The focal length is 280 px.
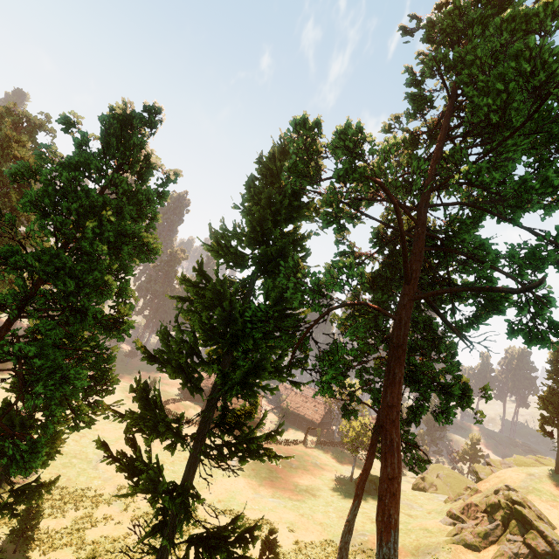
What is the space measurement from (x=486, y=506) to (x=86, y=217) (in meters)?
43.7

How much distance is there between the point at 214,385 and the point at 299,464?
137 ft

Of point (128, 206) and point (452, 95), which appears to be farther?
point (452, 95)

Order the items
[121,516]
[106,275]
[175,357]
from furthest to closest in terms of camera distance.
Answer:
[121,516] → [175,357] → [106,275]

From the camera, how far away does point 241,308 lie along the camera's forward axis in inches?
598

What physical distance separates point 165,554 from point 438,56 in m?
31.4

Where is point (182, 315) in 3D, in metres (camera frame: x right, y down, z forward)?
(-6.44, 2.42, 18.64)

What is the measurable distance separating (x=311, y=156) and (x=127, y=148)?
8852 millimetres

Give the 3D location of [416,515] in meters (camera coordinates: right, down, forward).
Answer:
(17.56, 30.35, 35.91)

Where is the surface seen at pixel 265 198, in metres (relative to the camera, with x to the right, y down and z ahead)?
(-0.90, -5.37, 18.58)

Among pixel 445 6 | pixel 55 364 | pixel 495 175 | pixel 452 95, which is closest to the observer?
pixel 55 364

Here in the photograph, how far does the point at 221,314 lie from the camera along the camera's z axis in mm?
14312

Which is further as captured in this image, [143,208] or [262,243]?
[262,243]

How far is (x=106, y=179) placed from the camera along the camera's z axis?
35.5ft

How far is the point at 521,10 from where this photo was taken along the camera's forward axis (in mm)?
12078

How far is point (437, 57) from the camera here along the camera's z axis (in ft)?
52.5

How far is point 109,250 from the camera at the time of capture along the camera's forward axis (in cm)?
1088

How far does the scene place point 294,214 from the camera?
1823 centimetres

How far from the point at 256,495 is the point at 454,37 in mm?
47576

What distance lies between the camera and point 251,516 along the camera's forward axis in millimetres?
30516

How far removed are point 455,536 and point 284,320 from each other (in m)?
29.9

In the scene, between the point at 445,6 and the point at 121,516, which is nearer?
the point at 445,6

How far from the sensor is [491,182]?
1238 cm
